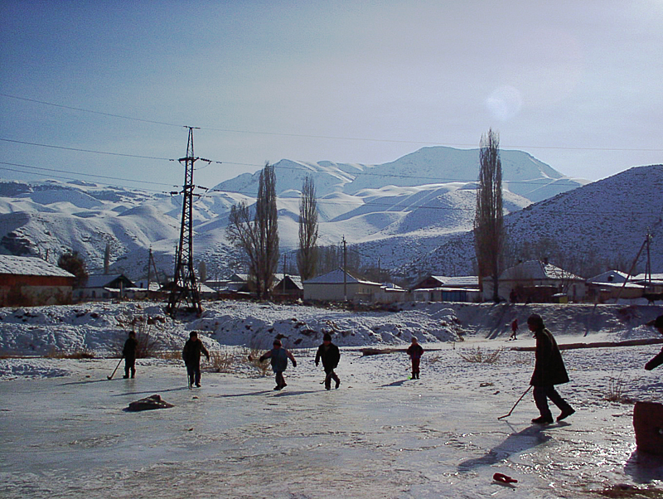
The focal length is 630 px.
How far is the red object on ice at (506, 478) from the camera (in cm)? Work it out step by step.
Opposite edges: (492, 476), (517, 481)
Actual span ≈ 26.0 cm
Apparent span = sqrt((517 - 492)^2 + (481 - 476)^2) = 25 px
Distance from the camera = focal length * actual span / apparent span = 630 * 26.0 / 25 = 655.2 cm
